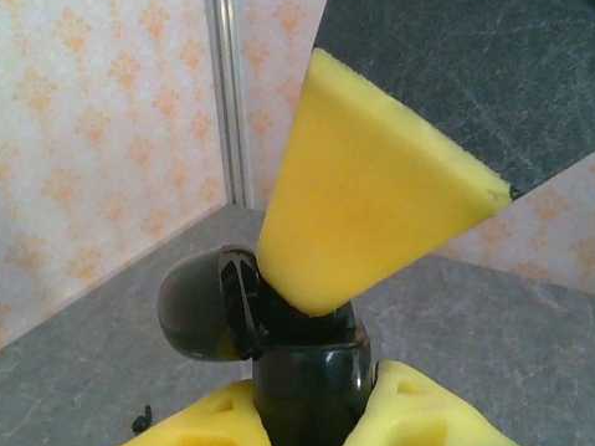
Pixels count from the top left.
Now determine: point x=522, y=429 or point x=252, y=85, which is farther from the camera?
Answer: Point x=252, y=85
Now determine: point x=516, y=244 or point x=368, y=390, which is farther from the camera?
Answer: Point x=516, y=244
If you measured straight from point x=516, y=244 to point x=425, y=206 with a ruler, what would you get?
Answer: 29.7 inches
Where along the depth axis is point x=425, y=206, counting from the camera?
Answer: 2.7 inches
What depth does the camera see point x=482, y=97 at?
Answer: 2.5 inches
